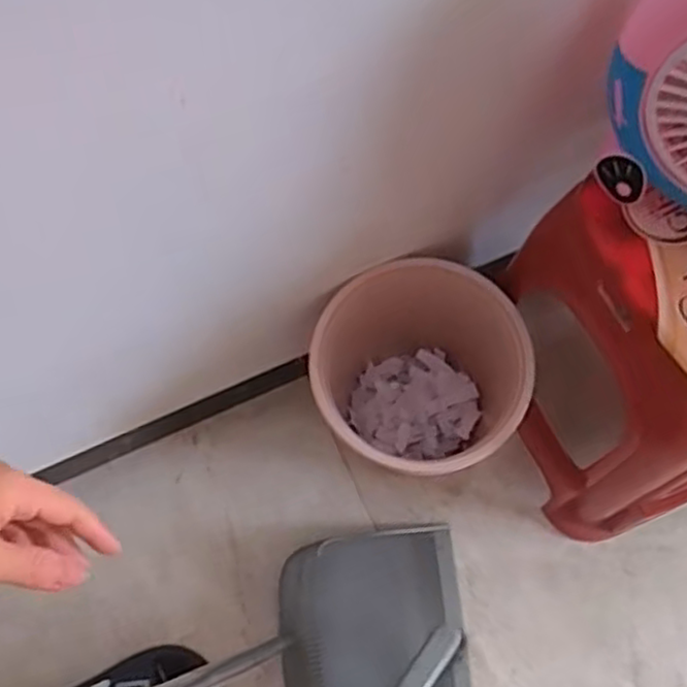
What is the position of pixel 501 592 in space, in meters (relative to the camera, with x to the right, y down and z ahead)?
(0.217, 0.342, 0.996)

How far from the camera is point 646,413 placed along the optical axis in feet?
2.360

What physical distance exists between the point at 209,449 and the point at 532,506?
47.2 cm

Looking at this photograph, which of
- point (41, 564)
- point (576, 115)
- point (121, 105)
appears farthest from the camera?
point (576, 115)

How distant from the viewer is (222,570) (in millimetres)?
1023

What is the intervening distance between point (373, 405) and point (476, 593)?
290 mm

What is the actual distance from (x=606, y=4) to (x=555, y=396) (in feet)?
2.143

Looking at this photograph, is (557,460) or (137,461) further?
(137,461)

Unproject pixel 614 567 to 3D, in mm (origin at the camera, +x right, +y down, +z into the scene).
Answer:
(372, 308, 997)

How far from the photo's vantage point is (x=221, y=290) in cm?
75.0

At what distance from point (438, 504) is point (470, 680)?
228 mm

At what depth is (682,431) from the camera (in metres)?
0.685

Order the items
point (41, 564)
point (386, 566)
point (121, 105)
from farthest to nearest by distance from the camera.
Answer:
point (386, 566)
point (121, 105)
point (41, 564)

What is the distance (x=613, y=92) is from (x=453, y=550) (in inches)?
25.93

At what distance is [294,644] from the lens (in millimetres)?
868

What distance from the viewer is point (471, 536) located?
1.015 metres

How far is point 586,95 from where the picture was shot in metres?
0.690

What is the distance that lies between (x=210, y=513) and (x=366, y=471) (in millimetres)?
232

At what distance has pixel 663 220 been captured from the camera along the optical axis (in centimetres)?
64.8

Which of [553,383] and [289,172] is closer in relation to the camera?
[289,172]

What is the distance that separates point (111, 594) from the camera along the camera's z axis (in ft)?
3.315

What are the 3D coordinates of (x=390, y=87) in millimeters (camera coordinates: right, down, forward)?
(39, -210, 596)

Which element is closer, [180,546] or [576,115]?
[576,115]
